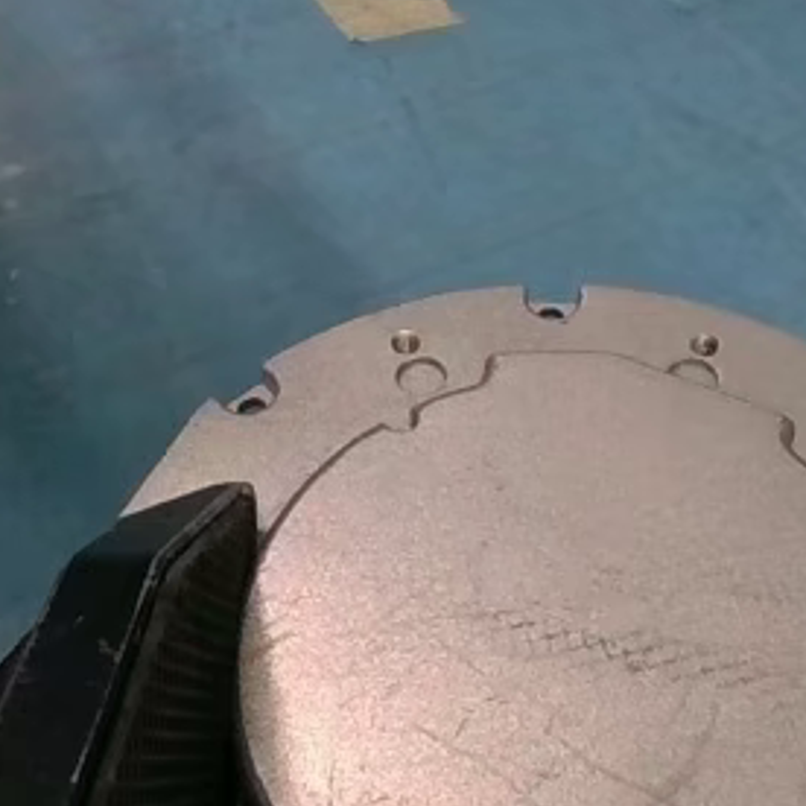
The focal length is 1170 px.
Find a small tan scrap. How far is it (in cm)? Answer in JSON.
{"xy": [381, 10], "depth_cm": 24.0}
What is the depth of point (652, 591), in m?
0.093
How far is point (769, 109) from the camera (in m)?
0.220
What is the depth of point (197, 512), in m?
0.094
